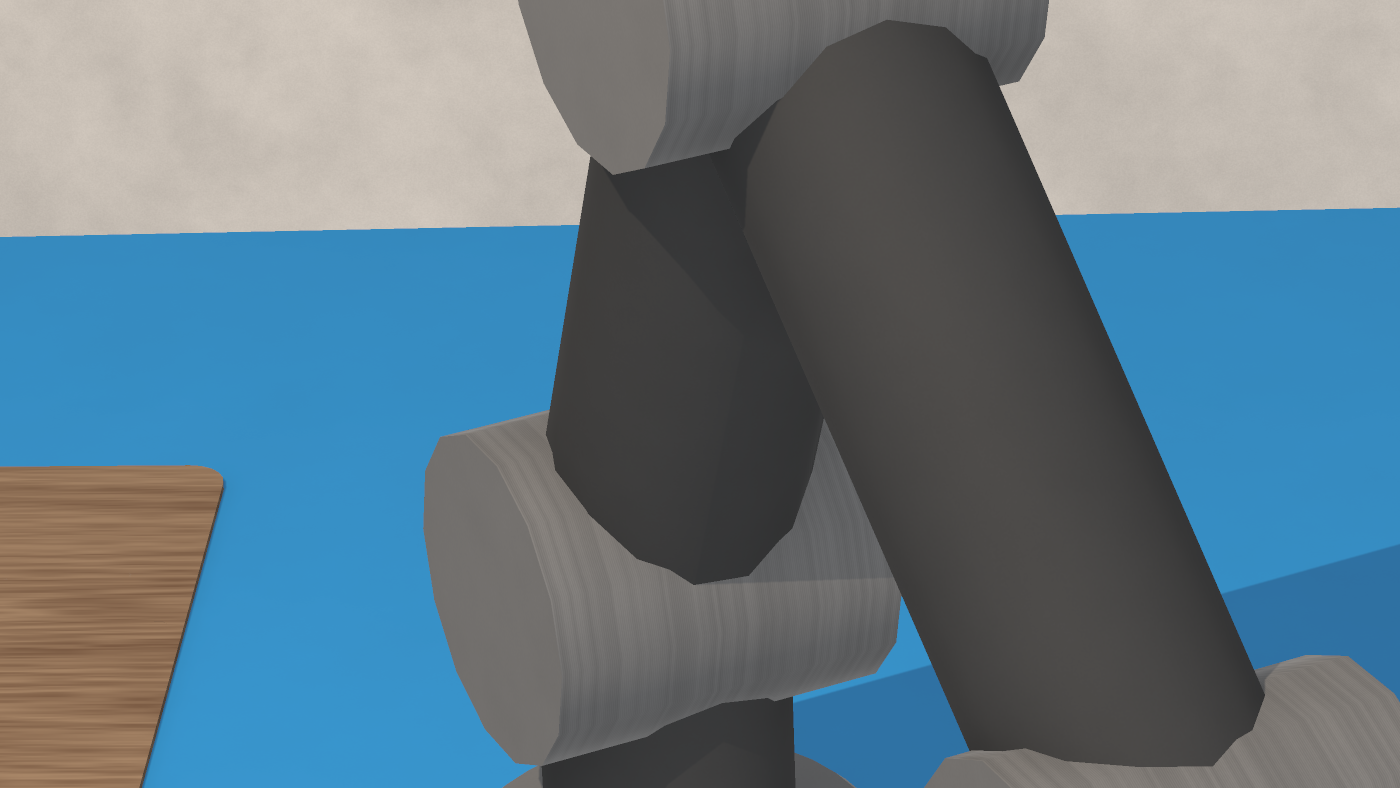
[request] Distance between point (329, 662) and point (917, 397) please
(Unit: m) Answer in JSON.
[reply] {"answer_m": 0.5}
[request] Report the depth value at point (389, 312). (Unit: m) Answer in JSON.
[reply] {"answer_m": 2.1}
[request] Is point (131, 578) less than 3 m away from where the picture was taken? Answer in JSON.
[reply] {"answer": true}
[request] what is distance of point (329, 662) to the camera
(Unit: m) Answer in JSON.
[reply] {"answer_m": 1.9}
